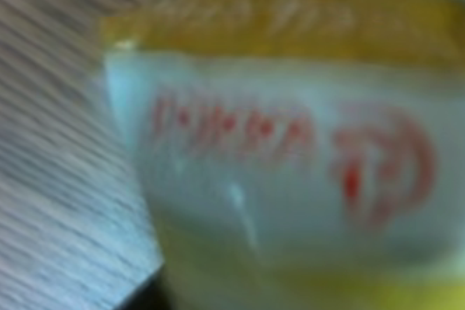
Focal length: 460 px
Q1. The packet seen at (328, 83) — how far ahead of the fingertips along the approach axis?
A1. Estimated 1.1 cm.

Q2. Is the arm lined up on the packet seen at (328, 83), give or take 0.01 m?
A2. nope

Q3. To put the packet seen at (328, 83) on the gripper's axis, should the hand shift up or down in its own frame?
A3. It's up in the gripper's frame.

